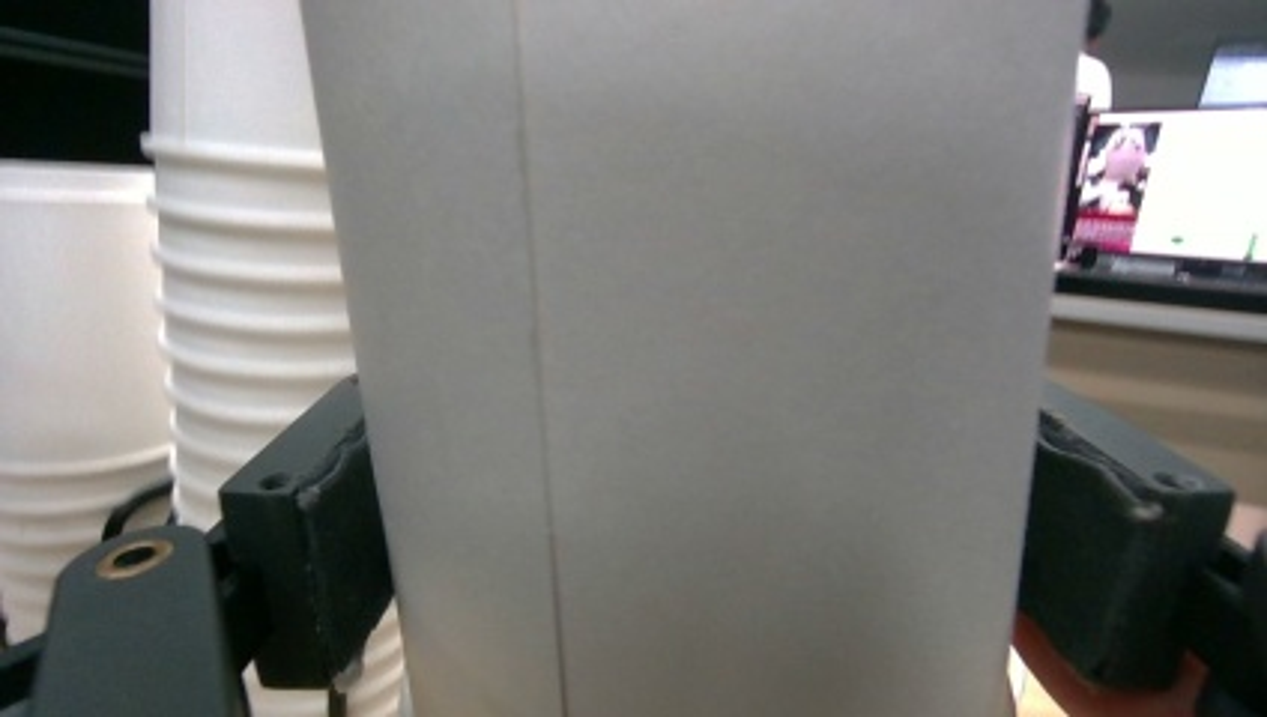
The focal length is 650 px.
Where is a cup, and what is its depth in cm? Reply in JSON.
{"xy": [718, 300], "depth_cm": 4.8}
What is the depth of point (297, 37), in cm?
17.2
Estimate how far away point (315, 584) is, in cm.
6.3
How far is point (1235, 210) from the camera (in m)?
1.531
